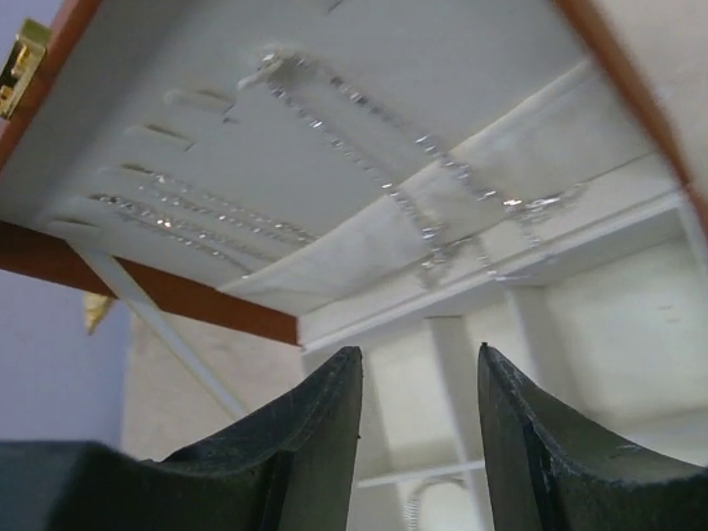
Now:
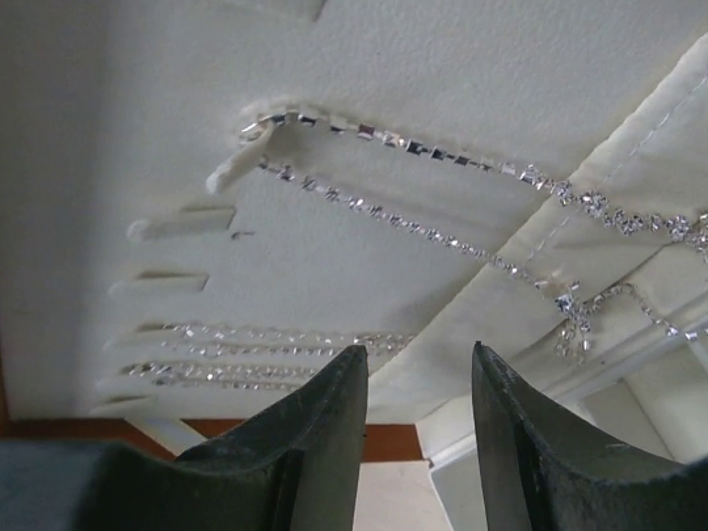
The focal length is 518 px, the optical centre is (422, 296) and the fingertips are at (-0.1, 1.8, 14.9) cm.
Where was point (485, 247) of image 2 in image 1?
[389, 180]
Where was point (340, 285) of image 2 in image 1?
[284, 178]
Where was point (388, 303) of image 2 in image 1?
[310, 203]
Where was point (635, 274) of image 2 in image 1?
[482, 233]
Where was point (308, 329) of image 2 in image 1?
[247, 206]
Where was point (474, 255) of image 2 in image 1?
[380, 184]
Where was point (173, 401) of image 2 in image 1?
[116, 237]
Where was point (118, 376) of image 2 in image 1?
[88, 199]
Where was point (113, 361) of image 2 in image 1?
[90, 185]
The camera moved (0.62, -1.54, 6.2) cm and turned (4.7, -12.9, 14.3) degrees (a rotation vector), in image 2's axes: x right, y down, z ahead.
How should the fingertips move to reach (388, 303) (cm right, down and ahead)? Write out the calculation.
In image 1: (310, 203)
Lens distortion: small
Without the rotation = (310, 203) rotated by (-4.7, 12.9, -14.3) degrees = (414, 263)
Parallax in y = 263 - 303 = -40 px
Pixels from centre = 263 - 296 = -33 px
Depth = (focal length * move down - pixels from centre * move ahead) / parallax = (518 * (-1.54) - (-33) * 6.2) / (-40) = (-797.72 - (-204.6)) / (-40) = -593.12 / (-40) = 14.8 cm
Right of the camera = (x - centre x) * depth / focal length = (388 - 422) * 14.8 / 518 = -1.0 cm
Down from the camera = (y - centre y) * depth / focal length = (303 - 296) * 14.8 / 518 = 0.2 cm
From the fingertips = (right, down, depth) - fingertips = (-1.0, 0.2, 14.8) - (-0.1, 1.8, 14.9) = (-0.9, -1.6, -0.1) cm
Would closing now pinch that exact spot? maybe
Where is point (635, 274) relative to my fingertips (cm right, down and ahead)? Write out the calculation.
In image 1: (482, 233)
Lens distortion: small
Without the rotation = (482, 233) rotated by (-4.7, 12.9, -14.3) degrees = (590, 245)
Parallax in x = 590 - 635 = -45 px
Pixels from centre = 590 - 422 = 168 px
Depth = (focal length * move right - pixels from centre * move ahead) / parallax = (518 * 0.62 - 168 * 6.2) / (-45) = (321.16 - 1041.6) / (-45) = -720.44 / (-45) = 16.0 cm
Right of the camera = (x - centre x) * depth / focal length = (635 - 422) * 16.0 / 518 = 6.6 cm
Down from the camera = (y - centre y) * depth / focal length = (274 - 296) * 16.0 / 518 = -0.7 cm
From the fingertips = (right, down, depth) - fingertips = (6.6, -0.7, 16.0) - (-0.1, 1.8, 14.9) = (6.7, -2.5, 1.1) cm
Would closing now pinch that exact spot? no
